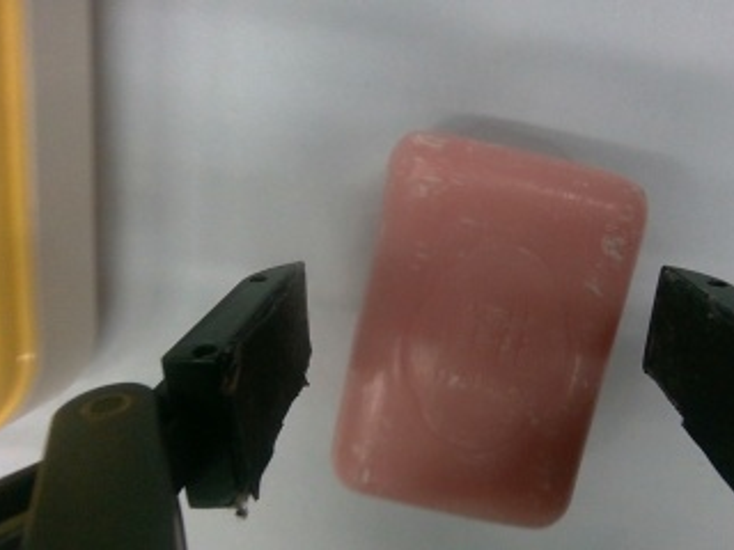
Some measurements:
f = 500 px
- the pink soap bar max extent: 7 centimeters.
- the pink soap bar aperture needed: 5 centimeters.
